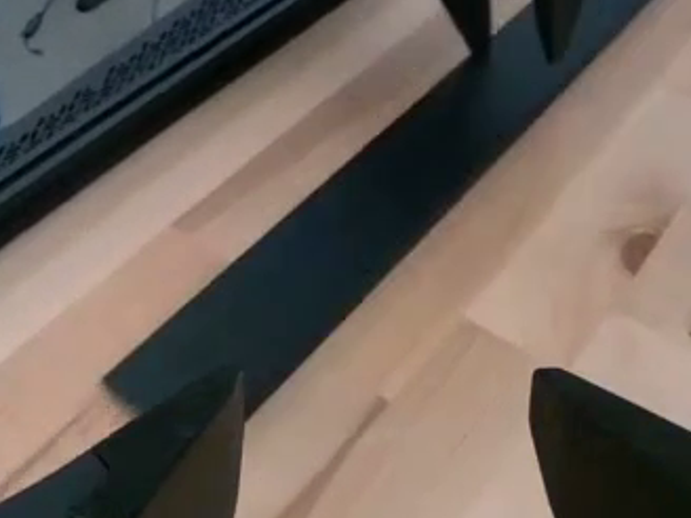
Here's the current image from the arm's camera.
Q: Which is at a greater distance from the camera, the point at 346,186 or the point at 472,310?
A: point at 346,186
